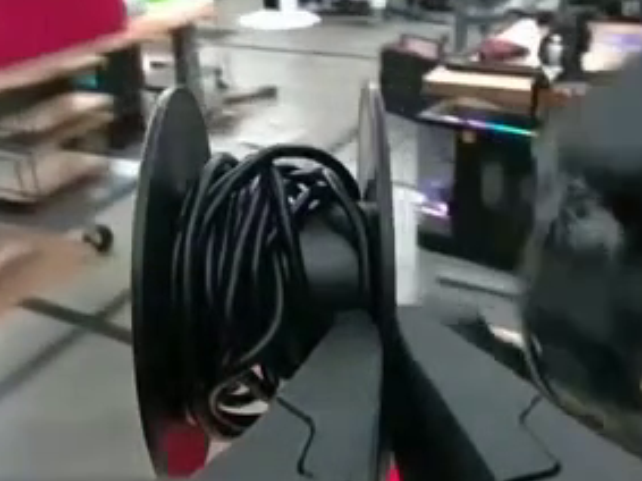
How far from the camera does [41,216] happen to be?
2.20 meters

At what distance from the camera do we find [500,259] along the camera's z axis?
2.67 m

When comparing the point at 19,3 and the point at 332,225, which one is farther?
the point at 19,3

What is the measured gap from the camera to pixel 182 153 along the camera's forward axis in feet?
0.41

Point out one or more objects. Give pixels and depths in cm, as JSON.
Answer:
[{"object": "spool", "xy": [257, 289], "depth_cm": 11.8}]

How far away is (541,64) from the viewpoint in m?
2.23

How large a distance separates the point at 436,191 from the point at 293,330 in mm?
2659

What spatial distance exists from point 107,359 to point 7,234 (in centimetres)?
48.3

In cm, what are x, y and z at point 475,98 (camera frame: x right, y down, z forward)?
(47.1, -43.4, 223.3)

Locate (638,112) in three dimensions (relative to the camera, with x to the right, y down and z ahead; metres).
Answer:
(0.148, -0.060, 0.339)

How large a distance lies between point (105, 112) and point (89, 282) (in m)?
0.61

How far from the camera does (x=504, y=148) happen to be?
247.2 centimetres

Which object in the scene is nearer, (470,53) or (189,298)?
(189,298)

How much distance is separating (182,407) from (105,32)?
70.63 inches

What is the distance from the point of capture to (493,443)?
6.6 cm

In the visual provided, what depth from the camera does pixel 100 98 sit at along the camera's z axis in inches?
101.69

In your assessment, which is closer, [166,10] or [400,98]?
[166,10]

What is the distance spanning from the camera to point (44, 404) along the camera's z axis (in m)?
2.05
